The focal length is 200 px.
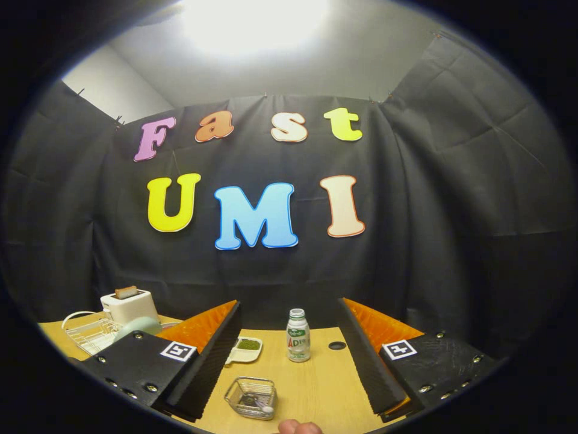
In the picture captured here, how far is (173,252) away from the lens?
2.464 feet

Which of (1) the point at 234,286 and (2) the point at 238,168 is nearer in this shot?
(1) the point at 234,286

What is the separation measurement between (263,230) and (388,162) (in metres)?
0.673

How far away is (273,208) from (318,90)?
1.732 m

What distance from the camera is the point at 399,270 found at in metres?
0.713

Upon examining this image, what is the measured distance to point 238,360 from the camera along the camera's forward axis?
1.251ft

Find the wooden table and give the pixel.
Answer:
[317,386]

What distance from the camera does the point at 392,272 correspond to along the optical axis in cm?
72.4

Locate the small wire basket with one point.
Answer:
[251,398]

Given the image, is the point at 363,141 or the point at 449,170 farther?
the point at 363,141

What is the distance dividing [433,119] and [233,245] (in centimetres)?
105.5

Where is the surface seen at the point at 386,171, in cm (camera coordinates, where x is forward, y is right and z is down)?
(81.1, 44.6, -24.5)

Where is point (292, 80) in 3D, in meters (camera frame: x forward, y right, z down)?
(1.564, 0.024, -1.619)

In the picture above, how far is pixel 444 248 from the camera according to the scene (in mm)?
561

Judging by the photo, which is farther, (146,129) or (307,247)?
(146,129)

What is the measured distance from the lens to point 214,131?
87.2cm

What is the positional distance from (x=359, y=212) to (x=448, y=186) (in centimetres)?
40.4

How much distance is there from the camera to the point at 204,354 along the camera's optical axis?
66mm

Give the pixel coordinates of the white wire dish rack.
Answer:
(91, 334)

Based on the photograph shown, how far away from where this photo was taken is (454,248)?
520mm
